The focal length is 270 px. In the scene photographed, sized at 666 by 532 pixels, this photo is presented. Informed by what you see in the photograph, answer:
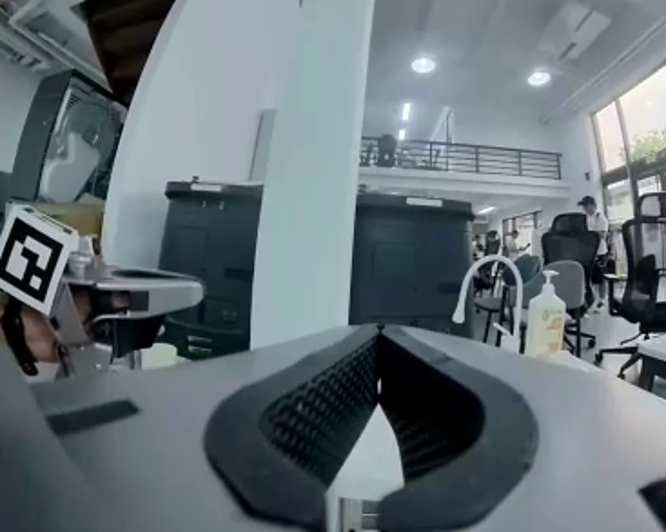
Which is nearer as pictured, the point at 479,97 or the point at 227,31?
the point at 227,31

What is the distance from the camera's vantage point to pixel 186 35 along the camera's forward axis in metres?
1.010

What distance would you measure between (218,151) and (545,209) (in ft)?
21.540

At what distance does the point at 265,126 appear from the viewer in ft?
6.672

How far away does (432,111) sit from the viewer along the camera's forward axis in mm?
5434

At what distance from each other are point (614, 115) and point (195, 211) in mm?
6999

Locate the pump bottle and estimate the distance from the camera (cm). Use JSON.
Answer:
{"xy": [545, 318], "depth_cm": 64.8}

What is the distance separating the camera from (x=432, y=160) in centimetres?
560.5

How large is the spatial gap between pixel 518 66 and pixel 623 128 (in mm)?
2590

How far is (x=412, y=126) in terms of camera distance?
19.055 ft

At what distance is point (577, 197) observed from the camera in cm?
436.9

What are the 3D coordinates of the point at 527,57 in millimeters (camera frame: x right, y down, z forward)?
(3864, -4087, 3568)

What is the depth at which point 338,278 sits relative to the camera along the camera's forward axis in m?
0.639

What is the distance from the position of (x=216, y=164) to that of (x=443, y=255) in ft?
4.685

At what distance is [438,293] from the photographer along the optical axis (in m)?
0.933

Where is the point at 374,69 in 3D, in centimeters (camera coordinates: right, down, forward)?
(78.1, -417.8, 485.2)

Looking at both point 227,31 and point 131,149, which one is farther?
point 227,31

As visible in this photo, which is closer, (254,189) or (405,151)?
(254,189)
